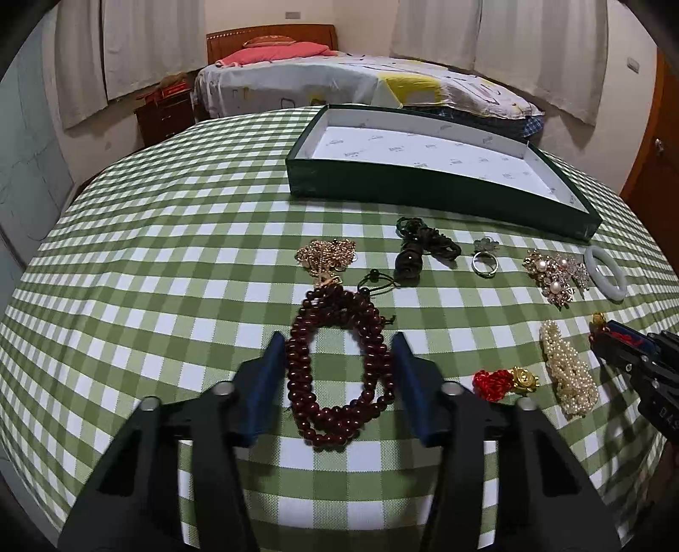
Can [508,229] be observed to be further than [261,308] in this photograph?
Yes

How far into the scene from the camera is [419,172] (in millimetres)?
176

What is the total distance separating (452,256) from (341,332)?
0.285 ft

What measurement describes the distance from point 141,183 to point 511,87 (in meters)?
1.874

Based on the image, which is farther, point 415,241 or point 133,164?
point 133,164

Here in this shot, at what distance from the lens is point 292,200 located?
0.677ft

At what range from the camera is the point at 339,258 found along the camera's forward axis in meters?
0.160

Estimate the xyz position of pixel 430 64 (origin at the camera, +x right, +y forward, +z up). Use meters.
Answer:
(0.646, 1.319, 1.478)

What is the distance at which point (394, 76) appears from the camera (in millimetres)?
462

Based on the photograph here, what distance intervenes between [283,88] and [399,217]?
0.804 meters

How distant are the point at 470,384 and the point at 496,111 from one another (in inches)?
43.85

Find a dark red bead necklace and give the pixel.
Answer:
[335,365]

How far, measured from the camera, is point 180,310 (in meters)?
0.135

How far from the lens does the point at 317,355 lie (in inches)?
4.81

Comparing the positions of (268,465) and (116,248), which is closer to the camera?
(268,465)

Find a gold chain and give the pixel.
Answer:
(327, 257)

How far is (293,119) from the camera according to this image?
0.362 m

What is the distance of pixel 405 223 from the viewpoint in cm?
18.3

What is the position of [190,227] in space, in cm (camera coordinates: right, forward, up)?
(-12.2, 18.6, 3.8)
